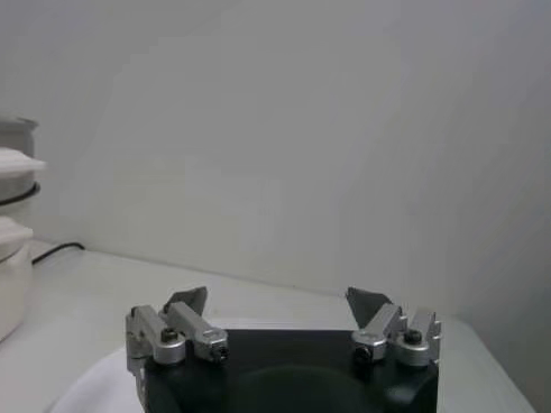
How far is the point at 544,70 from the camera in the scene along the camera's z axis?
19.14 inches

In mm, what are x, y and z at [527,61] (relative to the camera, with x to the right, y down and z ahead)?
(327, -188, 487)

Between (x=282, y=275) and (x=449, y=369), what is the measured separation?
26.5 centimetres

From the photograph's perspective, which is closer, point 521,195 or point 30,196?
point 30,196

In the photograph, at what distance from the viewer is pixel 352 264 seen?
0.577 metres

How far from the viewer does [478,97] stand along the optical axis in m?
0.503

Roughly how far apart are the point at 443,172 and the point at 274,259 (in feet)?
0.928

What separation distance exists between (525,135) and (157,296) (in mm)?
547

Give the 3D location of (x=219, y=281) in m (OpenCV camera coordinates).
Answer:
(-0.091, 0.120, 0.587)

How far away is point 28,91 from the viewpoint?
1.999 feet

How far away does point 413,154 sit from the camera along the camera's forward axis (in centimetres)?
53.0

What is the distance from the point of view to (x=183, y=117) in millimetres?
571

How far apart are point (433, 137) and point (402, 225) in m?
0.132

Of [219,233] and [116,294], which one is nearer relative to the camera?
[116,294]

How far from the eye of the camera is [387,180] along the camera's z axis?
542 mm

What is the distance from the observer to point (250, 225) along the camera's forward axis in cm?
58.7

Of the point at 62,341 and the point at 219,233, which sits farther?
the point at 219,233
